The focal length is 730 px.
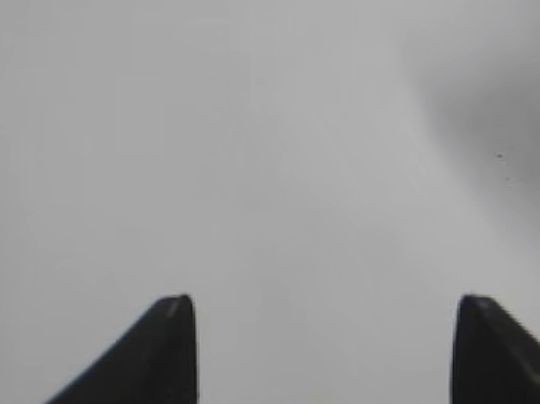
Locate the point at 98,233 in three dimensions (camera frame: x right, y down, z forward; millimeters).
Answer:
(-101, 18, 440)

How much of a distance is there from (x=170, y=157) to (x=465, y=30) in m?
0.235

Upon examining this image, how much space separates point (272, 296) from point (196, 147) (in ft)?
0.408

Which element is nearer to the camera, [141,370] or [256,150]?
[141,370]

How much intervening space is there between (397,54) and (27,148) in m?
0.262

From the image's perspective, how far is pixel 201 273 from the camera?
0.415 meters

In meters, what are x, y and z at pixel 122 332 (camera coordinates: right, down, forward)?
(-0.078, 0.069, 0.397)

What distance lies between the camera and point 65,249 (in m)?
0.434

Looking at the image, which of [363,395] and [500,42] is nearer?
[363,395]

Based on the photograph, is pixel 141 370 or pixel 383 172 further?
pixel 383 172

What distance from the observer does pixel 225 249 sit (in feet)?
1.390

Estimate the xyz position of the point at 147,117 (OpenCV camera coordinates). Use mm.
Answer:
(-83, -57, 496)

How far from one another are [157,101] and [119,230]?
0.109 m

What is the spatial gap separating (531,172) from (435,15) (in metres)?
0.161

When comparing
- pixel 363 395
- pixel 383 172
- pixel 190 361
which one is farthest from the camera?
pixel 383 172

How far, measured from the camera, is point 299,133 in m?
0.474

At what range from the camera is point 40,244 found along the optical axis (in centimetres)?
43.8

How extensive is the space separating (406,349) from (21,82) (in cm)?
33.4

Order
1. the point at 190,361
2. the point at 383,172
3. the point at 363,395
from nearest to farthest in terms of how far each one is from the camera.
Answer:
the point at 190,361
the point at 363,395
the point at 383,172

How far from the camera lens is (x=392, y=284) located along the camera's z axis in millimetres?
399

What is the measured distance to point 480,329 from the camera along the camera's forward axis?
103mm

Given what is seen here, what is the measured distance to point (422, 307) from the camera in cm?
38.9

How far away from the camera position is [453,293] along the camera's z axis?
1.288 feet
